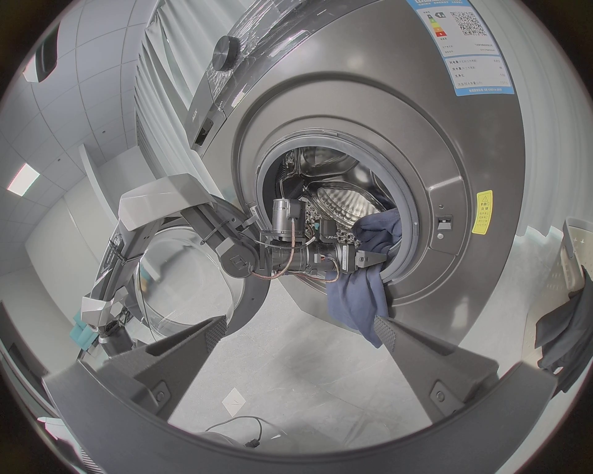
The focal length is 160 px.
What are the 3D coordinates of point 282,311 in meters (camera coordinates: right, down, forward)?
(-0.074, 0.376, 0.755)

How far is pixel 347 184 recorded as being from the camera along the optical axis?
0.512m

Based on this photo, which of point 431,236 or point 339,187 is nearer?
point 431,236

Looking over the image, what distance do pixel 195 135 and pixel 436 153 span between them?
0.456 meters

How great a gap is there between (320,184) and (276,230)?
403 millimetres

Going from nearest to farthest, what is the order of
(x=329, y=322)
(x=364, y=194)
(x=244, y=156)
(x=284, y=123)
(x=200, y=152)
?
(x=284, y=123) < (x=244, y=156) < (x=200, y=152) < (x=364, y=194) < (x=329, y=322)

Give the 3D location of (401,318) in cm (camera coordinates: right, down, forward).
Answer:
(24.1, 19.1, 30.6)

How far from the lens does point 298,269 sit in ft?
0.855

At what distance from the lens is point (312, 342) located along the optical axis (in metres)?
0.556

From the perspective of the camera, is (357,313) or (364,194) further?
(364,194)

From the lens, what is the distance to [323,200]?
62.3 centimetres

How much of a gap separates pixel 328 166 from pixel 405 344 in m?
0.545

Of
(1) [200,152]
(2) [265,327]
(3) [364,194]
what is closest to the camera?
(1) [200,152]

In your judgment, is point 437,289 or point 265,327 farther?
point 265,327

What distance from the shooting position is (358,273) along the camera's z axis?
0.305 metres

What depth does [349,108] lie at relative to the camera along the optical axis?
0.146 m

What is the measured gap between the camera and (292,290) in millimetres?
583

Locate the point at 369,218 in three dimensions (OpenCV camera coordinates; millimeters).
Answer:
(200, -50, 421)

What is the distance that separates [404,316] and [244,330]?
2.449ft

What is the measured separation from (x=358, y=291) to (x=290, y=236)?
179 millimetres

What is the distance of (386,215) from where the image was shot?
0.392 metres

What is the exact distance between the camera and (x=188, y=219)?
8.20 inches

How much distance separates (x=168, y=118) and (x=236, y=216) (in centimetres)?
165.7
